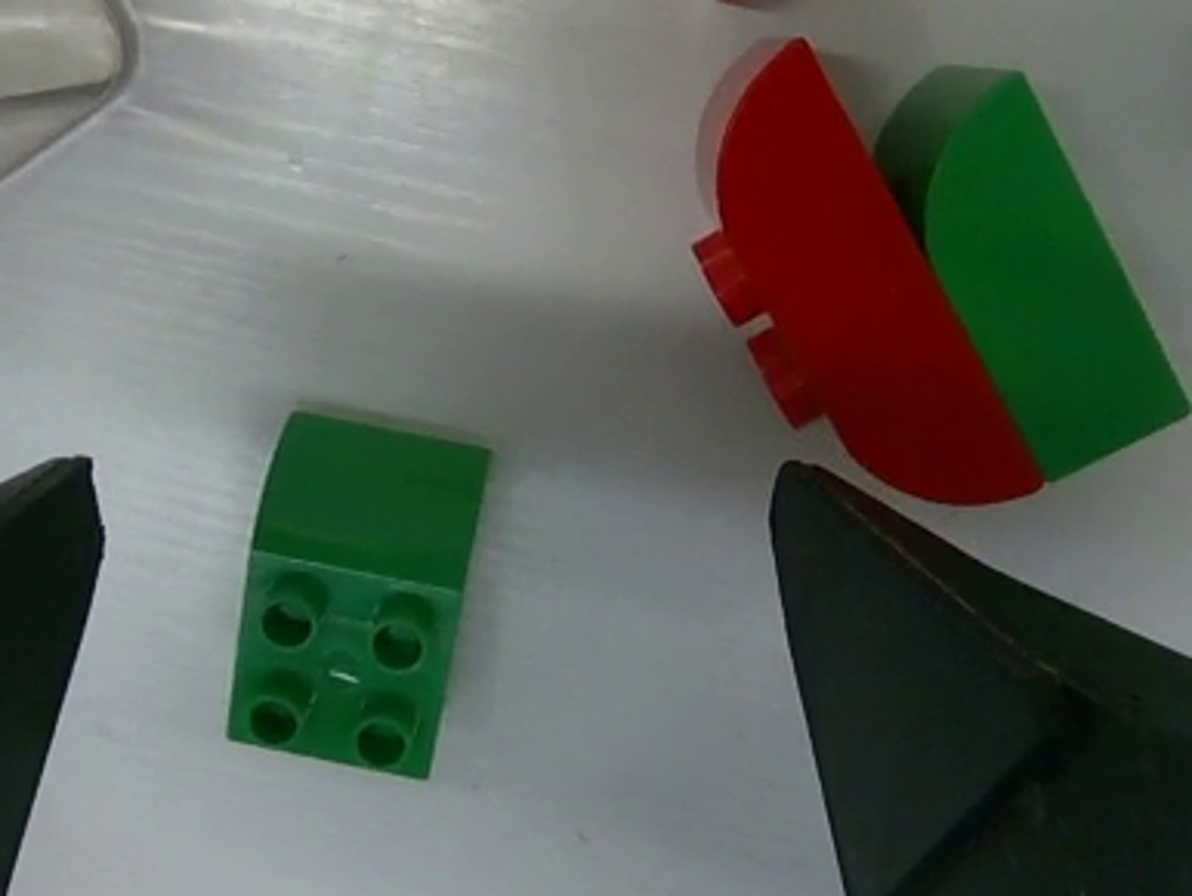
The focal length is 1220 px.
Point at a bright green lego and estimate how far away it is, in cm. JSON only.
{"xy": [365, 532], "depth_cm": 17.3}
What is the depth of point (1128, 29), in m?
0.164
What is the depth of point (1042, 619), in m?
0.095
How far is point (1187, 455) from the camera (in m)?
0.177
